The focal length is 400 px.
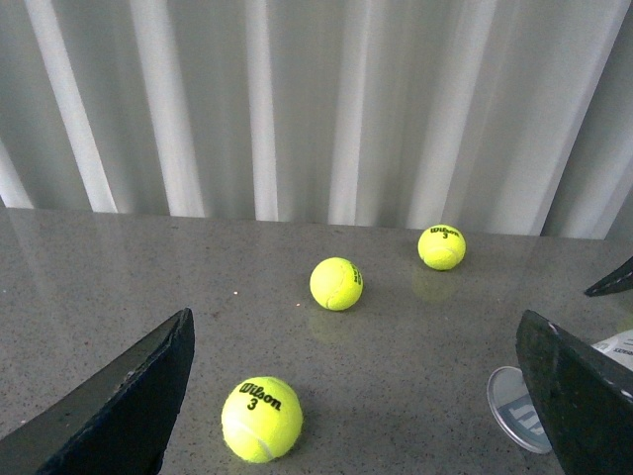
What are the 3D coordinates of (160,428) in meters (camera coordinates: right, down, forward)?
(-0.033, 0.039, 0.083)

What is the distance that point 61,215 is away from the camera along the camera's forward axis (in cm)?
68.0

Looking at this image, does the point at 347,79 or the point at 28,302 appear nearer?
the point at 28,302

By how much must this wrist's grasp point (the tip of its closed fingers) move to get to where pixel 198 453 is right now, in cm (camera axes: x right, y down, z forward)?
(-11.0, 16.0, 23.6)

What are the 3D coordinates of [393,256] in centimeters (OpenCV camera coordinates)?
(12.3, 2.2, 63.1)

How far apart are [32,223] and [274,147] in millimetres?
426

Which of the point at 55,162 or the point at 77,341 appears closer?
the point at 77,341

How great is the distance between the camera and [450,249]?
0.57 metres

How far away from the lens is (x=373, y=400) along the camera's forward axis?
396 mm

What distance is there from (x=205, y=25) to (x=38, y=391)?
49.6cm

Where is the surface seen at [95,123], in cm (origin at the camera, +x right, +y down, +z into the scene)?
(-33.8, -18.4, 59.9)

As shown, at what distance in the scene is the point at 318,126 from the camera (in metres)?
0.63

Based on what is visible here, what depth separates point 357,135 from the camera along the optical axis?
60.9 centimetres

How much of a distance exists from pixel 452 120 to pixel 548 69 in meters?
0.15

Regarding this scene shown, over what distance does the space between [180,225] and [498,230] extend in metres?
0.57

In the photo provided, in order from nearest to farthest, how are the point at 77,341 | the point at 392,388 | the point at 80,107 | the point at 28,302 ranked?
1. the point at 392,388
2. the point at 77,341
3. the point at 28,302
4. the point at 80,107

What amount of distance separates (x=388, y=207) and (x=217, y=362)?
0.42 metres

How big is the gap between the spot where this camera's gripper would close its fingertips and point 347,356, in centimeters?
35.8

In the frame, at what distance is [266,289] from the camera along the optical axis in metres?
0.54

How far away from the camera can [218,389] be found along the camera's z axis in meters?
0.40

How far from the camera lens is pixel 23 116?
0.63 meters

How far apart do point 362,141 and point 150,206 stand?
1.334 ft

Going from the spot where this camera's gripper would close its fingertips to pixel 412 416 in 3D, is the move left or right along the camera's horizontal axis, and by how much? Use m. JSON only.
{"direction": "right", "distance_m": 0.085}

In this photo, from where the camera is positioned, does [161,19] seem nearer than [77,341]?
No

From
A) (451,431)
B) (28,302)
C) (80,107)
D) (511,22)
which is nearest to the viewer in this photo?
(451,431)

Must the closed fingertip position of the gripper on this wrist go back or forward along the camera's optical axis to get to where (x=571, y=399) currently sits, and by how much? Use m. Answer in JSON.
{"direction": "back", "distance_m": 0.021}

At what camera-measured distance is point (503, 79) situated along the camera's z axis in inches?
23.04
